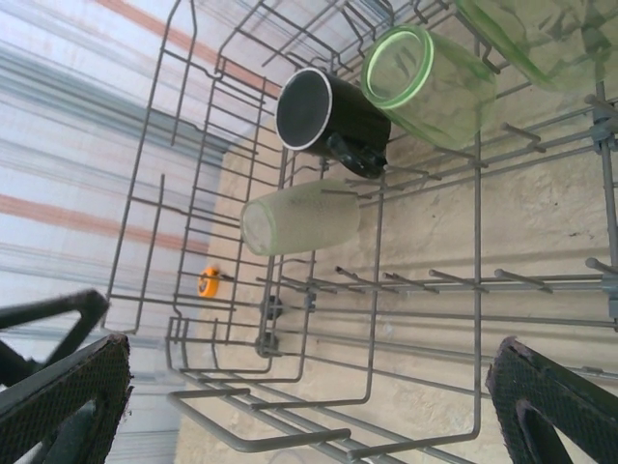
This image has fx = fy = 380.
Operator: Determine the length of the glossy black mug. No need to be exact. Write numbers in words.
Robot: twelve centimetres
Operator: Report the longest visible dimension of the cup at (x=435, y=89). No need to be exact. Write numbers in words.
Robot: eleven centimetres
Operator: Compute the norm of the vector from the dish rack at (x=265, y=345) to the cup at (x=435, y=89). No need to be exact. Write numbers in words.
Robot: forty centimetres
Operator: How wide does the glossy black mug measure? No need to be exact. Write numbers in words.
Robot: seven centimetres
